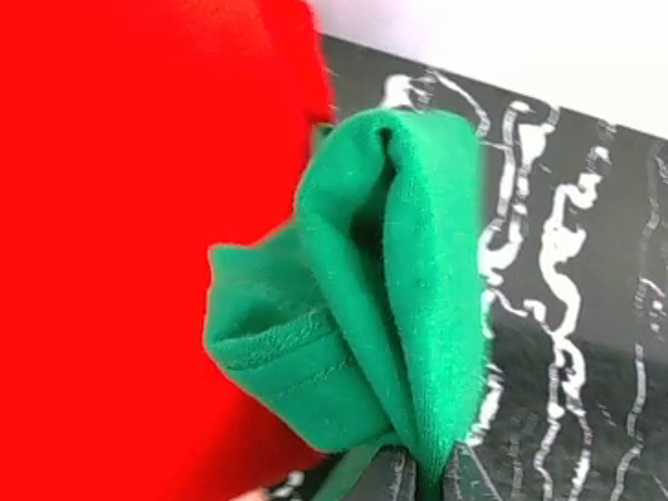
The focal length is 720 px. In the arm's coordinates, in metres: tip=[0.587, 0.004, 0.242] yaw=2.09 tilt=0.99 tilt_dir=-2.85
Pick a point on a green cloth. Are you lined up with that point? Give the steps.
Green cloth: at (342, 320)
Going straight down, the gripper lands at: (432, 451)
Gap right in the picture: about -0.023 m
Gap up in the picture: about 0.025 m
Picture right, in the arm's axes = (cos(yaw), sin(yaw)) = (cos(2.09), sin(2.09)) = (-0.496, 0.868)
Picture up, in the arm's axes = (-sin(yaw), cos(yaw)) = (-0.868, -0.496)
Move = gap right * picture right + gap up * picture up = -0.023 * (-0.496, 0.868) + 0.025 * (-0.868, -0.496) = (-0.010, -0.032) m
New position = tip + move = (0.587, 0.004) + (-0.010, -0.032) = (0.577, -0.028) m
Distance to move = sqrt((-0.010)^2 + (-0.032)^2) = 0.034 m
Lined up (within 0.02 m)? 0.034 >= 0.02, so no
